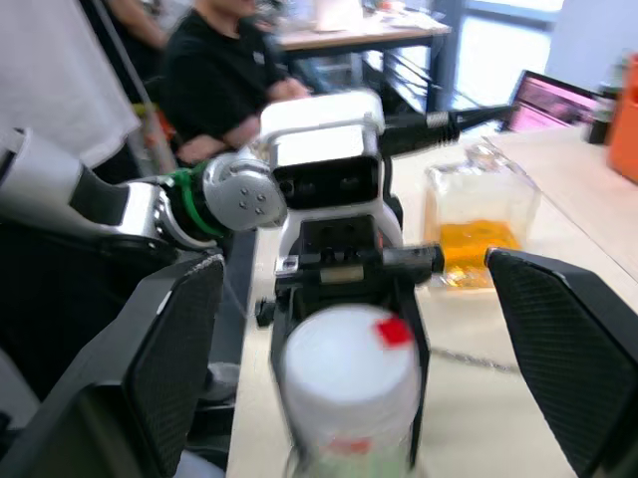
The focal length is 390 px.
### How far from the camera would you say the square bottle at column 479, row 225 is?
approximately 35.0 cm

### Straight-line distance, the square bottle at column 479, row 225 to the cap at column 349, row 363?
approximately 28.3 cm

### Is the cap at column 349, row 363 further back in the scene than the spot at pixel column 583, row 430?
yes

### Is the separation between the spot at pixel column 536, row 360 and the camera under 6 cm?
no

